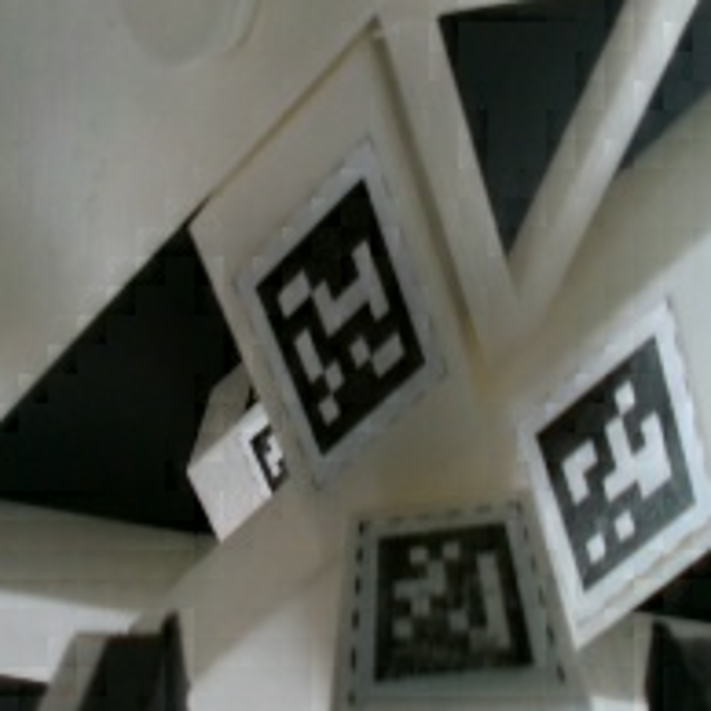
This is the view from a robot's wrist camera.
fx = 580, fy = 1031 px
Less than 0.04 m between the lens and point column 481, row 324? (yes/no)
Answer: No.
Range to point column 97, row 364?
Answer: 0.206 m.
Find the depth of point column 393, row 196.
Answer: 0.089 m.
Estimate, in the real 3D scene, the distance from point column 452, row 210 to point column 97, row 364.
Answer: 0.156 m.
